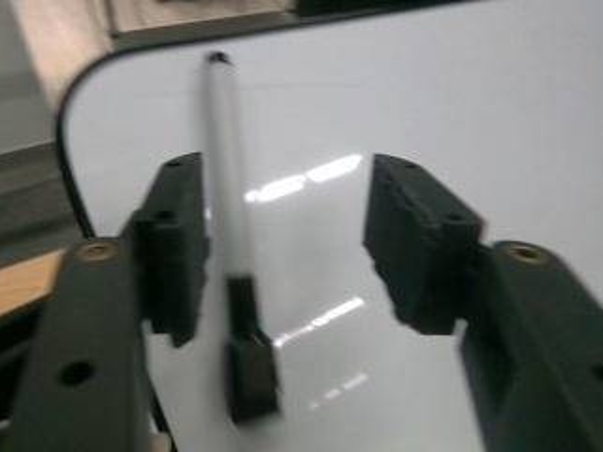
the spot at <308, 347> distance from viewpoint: 146 mm
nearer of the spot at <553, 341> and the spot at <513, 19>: the spot at <553, 341>
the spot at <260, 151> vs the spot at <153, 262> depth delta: 67 mm
